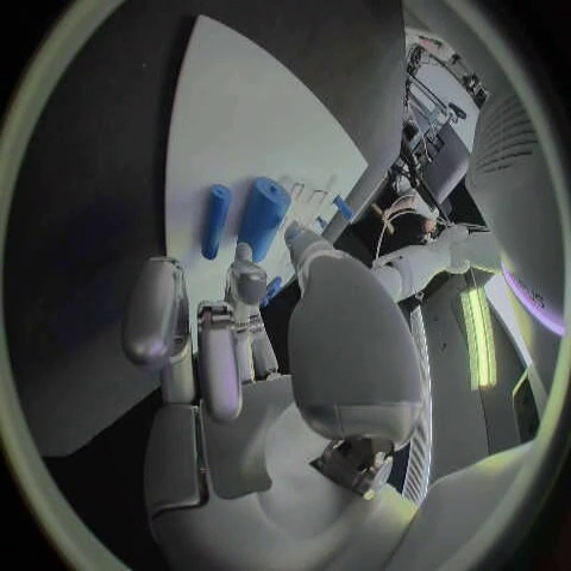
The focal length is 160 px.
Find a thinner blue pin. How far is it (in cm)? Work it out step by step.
Location: (214, 221)
Opposite edges: (210, 258), (221, 185)
Apparent size = sqrt((221 - 210)**2 + (258 - 185)**2) = 74 px
True size ~ 4.7 cm
Depth = focal length * true size / apparent size = 160 * 4.7 / 74 = 10.2 cm
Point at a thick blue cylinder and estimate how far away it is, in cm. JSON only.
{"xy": [264, 217], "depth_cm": 12.3}
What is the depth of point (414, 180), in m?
0.56
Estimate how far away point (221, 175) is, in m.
0.10
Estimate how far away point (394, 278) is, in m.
0.34
